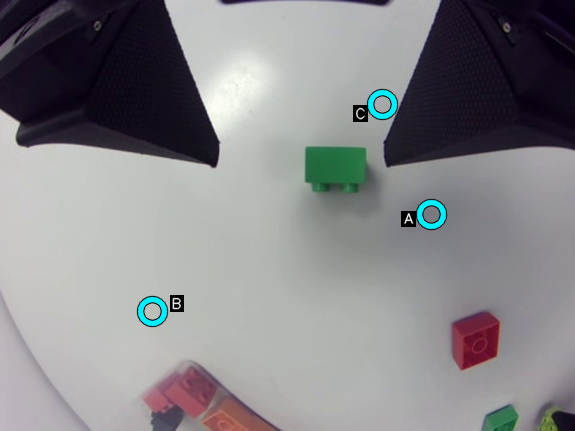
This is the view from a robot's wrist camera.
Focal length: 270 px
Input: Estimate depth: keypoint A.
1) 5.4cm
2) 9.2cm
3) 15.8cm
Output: 3) 15.8cm
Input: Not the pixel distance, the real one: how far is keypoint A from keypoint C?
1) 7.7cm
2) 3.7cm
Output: 1) 7.7cm
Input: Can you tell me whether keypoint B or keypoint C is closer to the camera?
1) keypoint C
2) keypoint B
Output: 1) keypoint C
